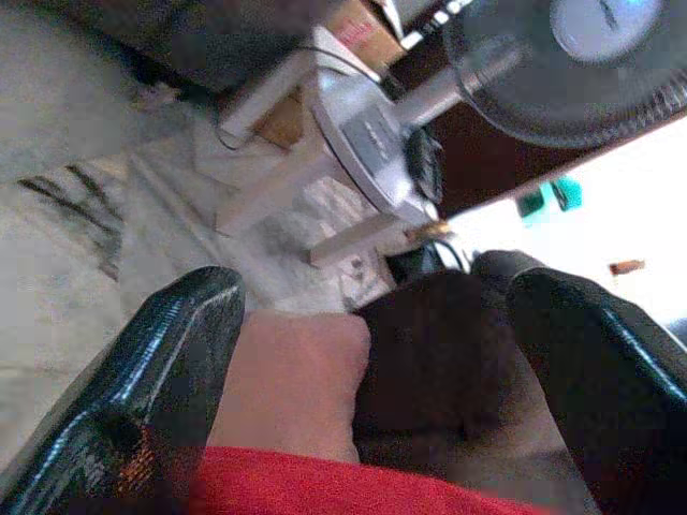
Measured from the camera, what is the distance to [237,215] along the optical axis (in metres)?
0.864

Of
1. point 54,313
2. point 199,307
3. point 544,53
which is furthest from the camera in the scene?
point 54,313

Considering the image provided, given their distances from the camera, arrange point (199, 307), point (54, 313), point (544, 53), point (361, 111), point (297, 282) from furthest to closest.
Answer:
point (297, 282)
point (361, 111)
point (54, 313)
point (544, 53)
point (199, 307)

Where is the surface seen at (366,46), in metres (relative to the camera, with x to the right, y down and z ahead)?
(0.044, -0.475, 0.962)

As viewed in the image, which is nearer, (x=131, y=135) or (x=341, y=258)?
(x=131, y=135)

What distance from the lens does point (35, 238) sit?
0.657m

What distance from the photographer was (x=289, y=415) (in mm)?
593

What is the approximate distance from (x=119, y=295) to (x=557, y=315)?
30.38 inches

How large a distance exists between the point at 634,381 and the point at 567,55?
0.586m

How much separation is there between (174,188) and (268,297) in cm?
30.2

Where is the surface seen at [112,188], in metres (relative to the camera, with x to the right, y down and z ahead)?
(-0.427, -0.127, 0.779)

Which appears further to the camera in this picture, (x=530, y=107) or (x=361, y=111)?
(x=361, y=111)

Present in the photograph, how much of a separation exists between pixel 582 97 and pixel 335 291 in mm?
727

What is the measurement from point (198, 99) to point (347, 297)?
2.022ft

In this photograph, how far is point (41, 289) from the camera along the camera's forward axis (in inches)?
25.05

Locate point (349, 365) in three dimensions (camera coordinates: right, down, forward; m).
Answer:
(0.004, 0.161, 0.649)

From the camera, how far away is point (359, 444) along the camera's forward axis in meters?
0.646

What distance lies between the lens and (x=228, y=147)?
1.022 meters

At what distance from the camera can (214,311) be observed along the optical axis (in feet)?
0.261

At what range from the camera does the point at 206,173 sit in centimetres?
94.3

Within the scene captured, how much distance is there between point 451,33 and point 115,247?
25.14 inches

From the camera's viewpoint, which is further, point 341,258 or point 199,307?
point 341,258

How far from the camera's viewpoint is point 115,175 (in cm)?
79.2
